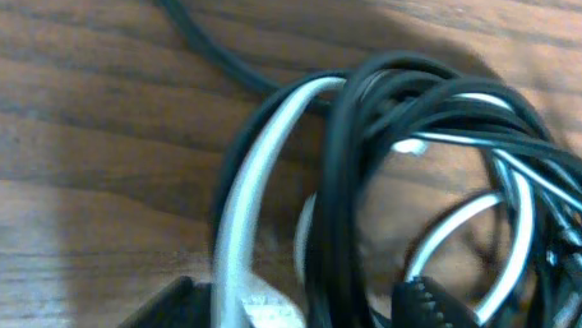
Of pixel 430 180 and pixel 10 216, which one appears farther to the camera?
pixel 430 180

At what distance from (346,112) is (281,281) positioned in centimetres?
5.0

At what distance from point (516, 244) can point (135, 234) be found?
0.366ft

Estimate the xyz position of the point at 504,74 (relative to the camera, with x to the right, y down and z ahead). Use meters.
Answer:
(0.068, -0.029, 0.129)

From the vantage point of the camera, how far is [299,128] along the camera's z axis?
115 millimetres

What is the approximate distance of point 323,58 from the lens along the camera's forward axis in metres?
0.115

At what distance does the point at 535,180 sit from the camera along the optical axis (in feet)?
0.383

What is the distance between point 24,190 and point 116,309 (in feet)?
0.120

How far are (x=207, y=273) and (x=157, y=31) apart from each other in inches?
2.51

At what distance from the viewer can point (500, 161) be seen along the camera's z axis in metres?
0.122

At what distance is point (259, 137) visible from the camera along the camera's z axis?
4.33 inches

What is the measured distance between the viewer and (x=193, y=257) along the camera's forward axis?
11.0 cm

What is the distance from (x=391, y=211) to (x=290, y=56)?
0.054m

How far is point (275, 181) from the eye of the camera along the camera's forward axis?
114 mm

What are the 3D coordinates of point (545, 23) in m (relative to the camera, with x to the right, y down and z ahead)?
(0.084, -0.046, 0.132)

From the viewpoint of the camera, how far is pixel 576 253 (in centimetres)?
11.6

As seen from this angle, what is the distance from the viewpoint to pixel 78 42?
0.100 m

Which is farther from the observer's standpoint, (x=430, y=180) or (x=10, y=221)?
(x=430, y=180)

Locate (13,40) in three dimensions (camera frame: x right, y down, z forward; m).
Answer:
(-0.064, -0.029, 0.097)
